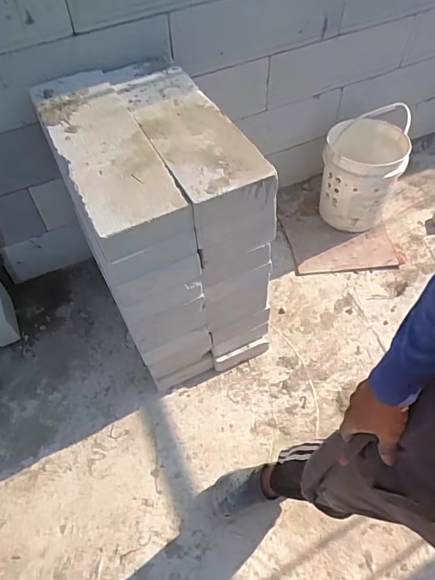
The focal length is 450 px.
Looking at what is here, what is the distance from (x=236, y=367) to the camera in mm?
1442

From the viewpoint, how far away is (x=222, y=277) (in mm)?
1104

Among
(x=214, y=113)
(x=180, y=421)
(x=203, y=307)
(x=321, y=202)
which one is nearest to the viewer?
(x=214, y=113)

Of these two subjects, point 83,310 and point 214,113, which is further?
point 83,310

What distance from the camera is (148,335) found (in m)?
1.12

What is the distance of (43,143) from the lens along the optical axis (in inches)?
47.16

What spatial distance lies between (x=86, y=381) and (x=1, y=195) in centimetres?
60.5

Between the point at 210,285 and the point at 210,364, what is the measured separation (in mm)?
399

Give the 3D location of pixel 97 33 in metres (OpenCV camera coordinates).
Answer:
(-0.294, -0.629, 1.108)

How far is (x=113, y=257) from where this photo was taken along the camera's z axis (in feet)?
2.96

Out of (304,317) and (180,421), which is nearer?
(180,421)

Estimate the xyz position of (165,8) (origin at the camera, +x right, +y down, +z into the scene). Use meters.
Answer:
(-0.126, -0.678, 1.091)

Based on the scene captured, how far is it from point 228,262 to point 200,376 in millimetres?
492

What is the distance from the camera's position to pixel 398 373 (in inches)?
20.47

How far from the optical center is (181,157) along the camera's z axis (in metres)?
0.95

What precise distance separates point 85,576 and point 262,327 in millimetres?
808

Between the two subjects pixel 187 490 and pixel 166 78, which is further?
pixel 187 490

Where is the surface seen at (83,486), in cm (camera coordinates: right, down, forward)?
(-36.9, 54.3, 124.8)

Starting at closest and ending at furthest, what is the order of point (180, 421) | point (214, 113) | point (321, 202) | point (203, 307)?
point (214, 113)
point (203, 307)
point (180, 421)
point (321, 202)

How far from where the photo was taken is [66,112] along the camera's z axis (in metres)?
1.03

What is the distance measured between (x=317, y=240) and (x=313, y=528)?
0.99m

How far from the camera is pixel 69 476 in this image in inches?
49.60

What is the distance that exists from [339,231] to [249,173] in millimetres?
930
